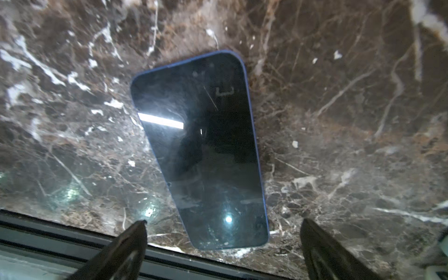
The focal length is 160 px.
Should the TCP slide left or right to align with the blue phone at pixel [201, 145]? Left.
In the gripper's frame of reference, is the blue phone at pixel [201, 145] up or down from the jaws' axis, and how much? Up: 3.6 cm.
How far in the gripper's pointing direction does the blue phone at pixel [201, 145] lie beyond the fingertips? 3.1 cm.
